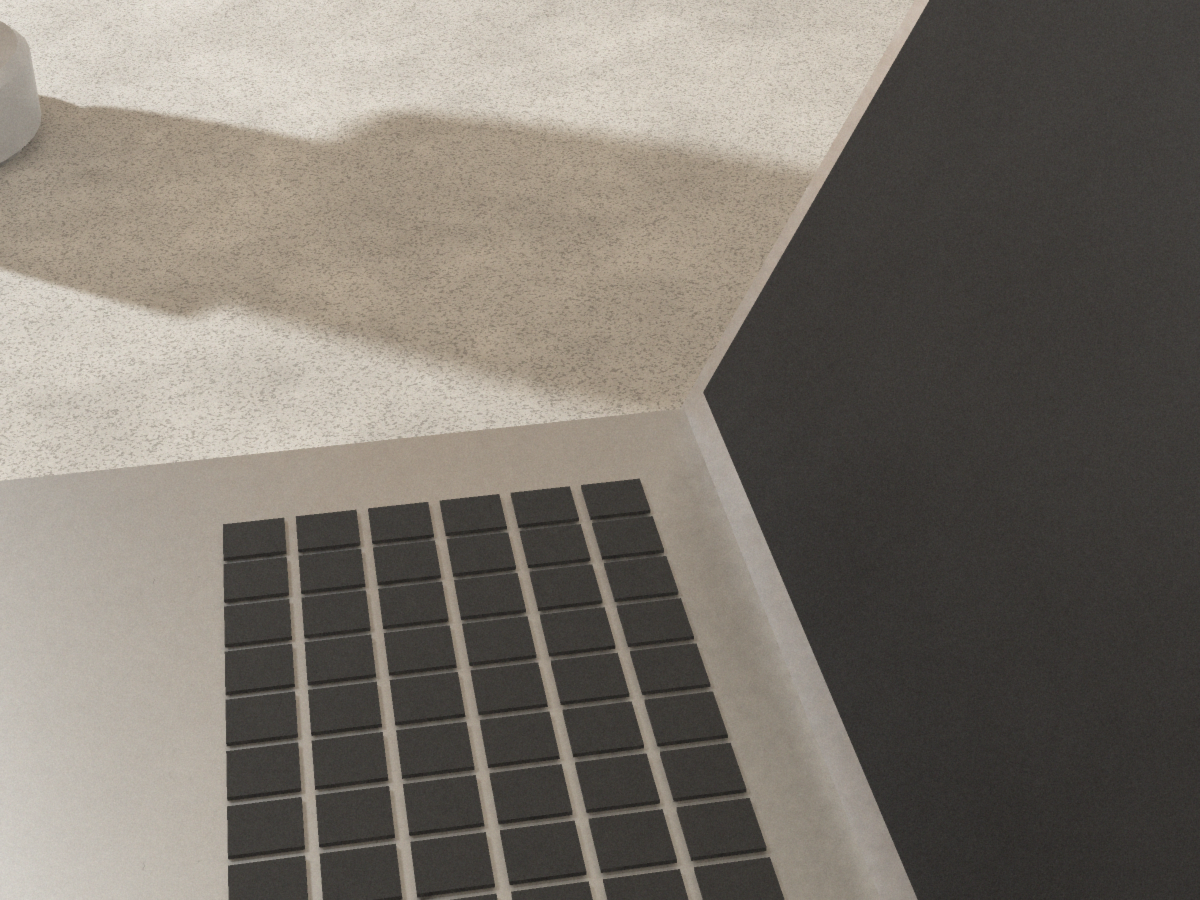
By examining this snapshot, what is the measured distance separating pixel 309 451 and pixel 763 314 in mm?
131

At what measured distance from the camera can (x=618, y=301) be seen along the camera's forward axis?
2.233 feet

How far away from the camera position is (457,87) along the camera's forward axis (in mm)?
849

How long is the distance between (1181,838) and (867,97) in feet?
0.855

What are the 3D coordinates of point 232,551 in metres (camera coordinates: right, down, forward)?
(-0.094, 0.026, 0.537)

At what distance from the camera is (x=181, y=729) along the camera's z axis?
476mm

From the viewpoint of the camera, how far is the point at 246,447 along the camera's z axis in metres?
0.607

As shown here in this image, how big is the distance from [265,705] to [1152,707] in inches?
8.24

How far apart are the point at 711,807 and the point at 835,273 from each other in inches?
6.07

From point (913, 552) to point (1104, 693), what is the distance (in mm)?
83

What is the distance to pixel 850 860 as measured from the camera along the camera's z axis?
0.433 m

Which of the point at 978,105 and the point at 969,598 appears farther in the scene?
the point at 978,105

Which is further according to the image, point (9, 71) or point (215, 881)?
point (9, 71)

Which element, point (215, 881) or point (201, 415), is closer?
point (215, 881)

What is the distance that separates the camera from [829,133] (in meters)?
0.797

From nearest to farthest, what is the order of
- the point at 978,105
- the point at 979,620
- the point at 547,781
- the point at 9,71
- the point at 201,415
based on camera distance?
the point at 979,620, the point at 547,781, the point at 978,105, the point at 201,415, the point at 9,71

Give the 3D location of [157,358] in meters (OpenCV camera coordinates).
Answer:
(-0.139, -0.029, 0.656)

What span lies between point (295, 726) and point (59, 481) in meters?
0.136

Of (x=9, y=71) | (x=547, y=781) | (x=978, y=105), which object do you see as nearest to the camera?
(x=547, y=781)

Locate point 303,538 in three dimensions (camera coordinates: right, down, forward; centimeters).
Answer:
(-7.7, 2.3, 54.1)

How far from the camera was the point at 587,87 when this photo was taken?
84.5cm

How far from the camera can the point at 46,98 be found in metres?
0.851

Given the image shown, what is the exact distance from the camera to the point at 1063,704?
1.273 feet
